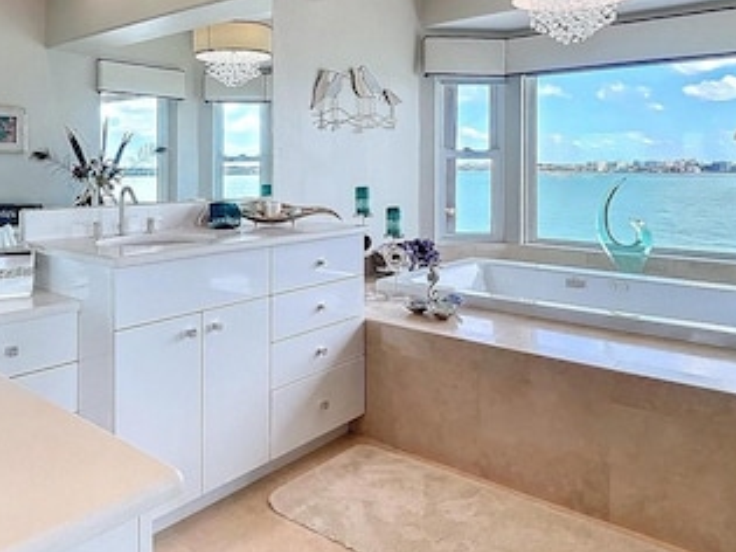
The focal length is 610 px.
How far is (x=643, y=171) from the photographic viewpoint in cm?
416

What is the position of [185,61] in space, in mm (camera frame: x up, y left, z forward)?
(1001, 851, 2672)

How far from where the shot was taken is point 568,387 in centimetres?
246

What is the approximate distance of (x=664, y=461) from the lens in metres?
2.28

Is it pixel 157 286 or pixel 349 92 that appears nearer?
pixel 157 286

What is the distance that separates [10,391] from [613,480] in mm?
2031

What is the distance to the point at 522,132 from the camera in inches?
176

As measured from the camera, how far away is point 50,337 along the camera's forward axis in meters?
1.95

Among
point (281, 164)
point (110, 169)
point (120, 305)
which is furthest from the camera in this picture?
point (281, 164)

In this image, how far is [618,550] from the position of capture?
230 centimetres

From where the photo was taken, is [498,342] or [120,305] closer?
[120,305]

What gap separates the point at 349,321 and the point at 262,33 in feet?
4.84

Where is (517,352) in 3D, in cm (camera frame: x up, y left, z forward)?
(-28, -60, 259)

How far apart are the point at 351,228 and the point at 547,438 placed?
3.98ft

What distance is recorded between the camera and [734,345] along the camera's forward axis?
259 centimetres

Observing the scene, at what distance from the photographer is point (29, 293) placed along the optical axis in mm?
2094

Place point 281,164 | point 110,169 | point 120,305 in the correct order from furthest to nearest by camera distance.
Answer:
point 281,164 → point 110,169 → point 120,305

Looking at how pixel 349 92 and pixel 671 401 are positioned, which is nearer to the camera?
pixel 671 401

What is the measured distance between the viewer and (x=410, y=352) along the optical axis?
2911mm

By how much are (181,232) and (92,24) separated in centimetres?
95

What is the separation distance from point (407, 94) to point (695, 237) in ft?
6.87

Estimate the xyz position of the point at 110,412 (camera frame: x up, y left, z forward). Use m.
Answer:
(-0.42, 0.84, 2.06)

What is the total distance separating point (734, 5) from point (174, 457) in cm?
391
